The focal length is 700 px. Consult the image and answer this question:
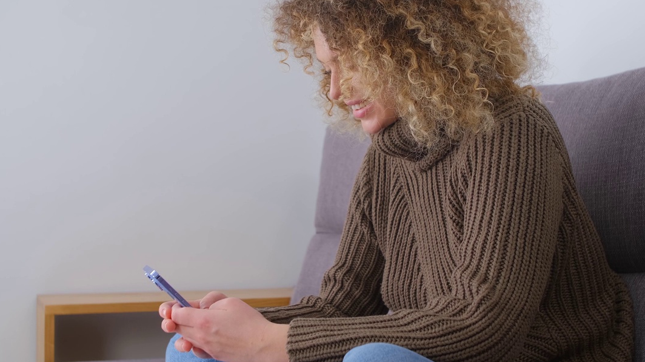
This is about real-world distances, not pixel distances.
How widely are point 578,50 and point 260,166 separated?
1.12m

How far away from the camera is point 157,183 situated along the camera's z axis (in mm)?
2167

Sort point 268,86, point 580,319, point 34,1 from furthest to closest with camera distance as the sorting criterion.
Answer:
point 268,86 > point 34,1 > point 580,319

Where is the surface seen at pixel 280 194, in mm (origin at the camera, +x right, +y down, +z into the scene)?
(-140, 46, 2371)

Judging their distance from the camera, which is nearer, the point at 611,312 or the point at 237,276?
the point at 611,312

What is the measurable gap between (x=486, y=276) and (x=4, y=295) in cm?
159

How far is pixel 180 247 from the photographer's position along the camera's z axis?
2.22 metres

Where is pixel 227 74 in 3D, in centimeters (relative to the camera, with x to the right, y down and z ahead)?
(-31, -35, 226)

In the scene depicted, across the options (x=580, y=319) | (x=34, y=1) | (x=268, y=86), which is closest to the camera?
(x=580, y=319)

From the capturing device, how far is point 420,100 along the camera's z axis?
3.23 ft

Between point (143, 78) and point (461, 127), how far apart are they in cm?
140

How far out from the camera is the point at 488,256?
2.81ft

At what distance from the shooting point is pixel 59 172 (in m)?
2.03

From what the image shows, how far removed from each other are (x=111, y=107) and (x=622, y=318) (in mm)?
1585

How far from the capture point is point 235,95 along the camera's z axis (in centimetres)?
227

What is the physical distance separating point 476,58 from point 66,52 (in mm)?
1440

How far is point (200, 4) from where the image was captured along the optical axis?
2.21m

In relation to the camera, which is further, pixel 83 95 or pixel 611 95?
pixel 83 95

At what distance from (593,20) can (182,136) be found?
4.09 feet

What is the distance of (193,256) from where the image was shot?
7.34ft

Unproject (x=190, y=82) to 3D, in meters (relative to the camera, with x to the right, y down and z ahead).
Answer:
(-0.42, -0.31, 2.20)

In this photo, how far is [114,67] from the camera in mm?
2094
